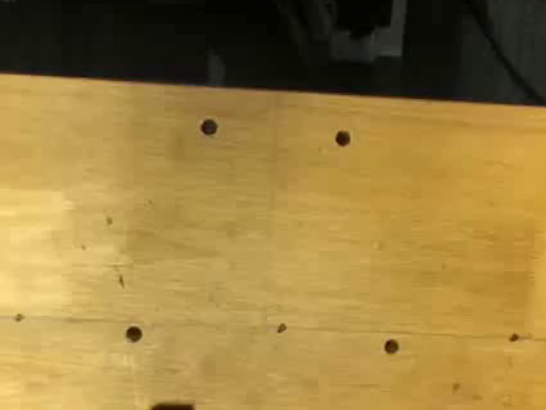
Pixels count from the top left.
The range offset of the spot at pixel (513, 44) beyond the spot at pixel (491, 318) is 31.1 inches.
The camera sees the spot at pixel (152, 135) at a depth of 21.6 inches.
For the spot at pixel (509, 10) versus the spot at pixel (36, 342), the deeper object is the spot at pixel (509, 10).
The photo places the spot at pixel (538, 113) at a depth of 22.0 inches.
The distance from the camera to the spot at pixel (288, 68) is 52.8 inches.
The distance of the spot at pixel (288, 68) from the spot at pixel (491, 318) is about 32.3 inches.
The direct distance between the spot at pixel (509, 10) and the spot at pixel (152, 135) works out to 36.6 inches.
